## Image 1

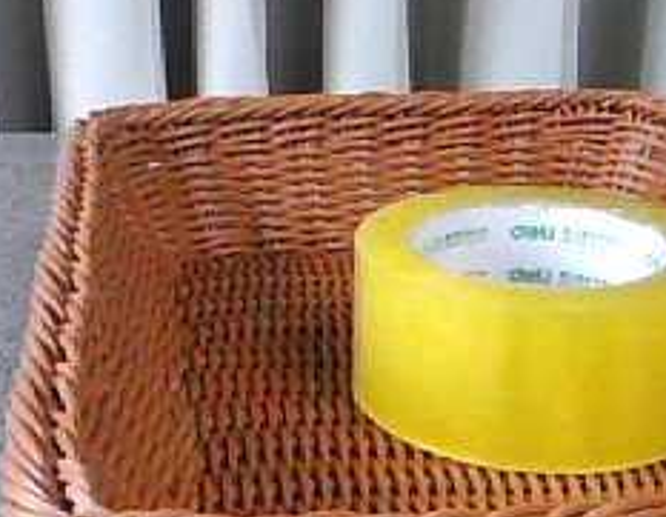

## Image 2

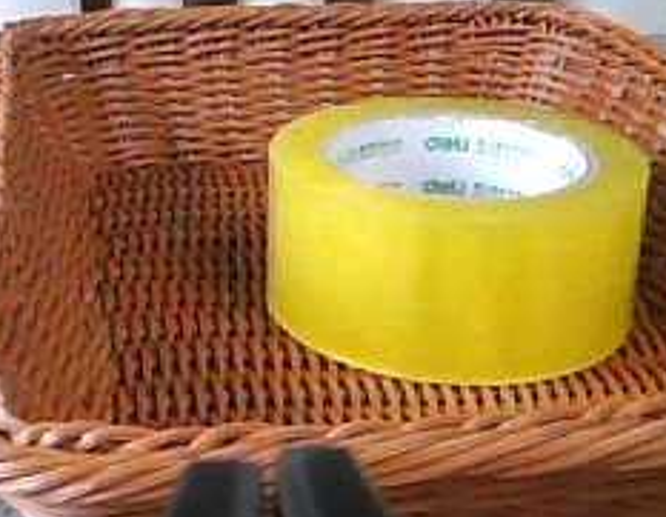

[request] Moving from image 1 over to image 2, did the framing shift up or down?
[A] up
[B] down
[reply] B
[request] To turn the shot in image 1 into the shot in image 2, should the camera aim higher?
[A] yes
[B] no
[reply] B
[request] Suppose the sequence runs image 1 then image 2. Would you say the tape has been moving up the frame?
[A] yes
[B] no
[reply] A
